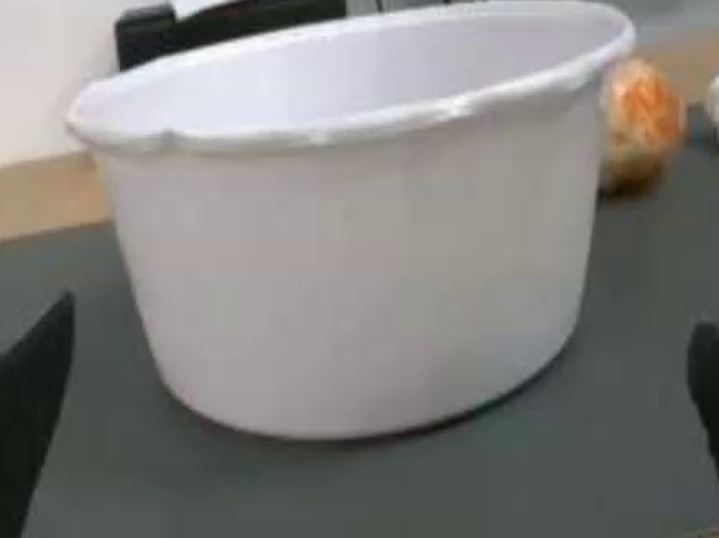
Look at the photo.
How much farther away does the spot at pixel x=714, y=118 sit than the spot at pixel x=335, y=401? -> Depth difference is 9.3 inches.
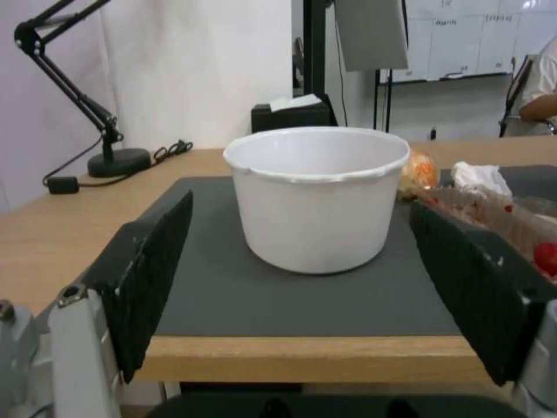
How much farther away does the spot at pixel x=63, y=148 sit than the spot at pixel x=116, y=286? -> Depth difference is 29.8 inches.
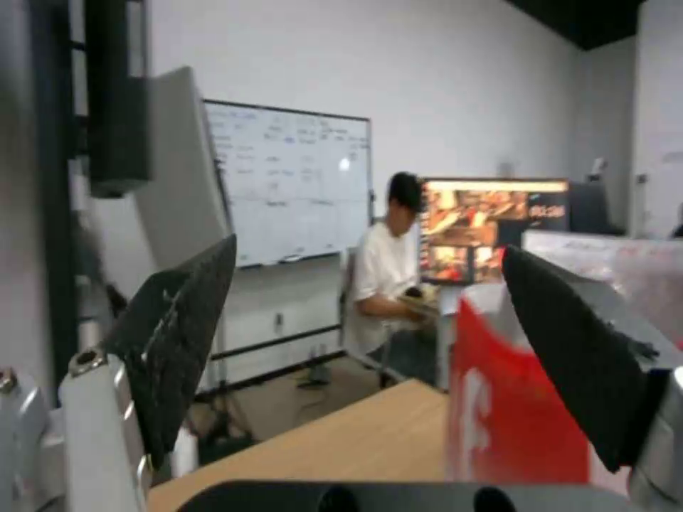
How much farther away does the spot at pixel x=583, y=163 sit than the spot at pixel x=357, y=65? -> Depth difference is 75.1 inches.
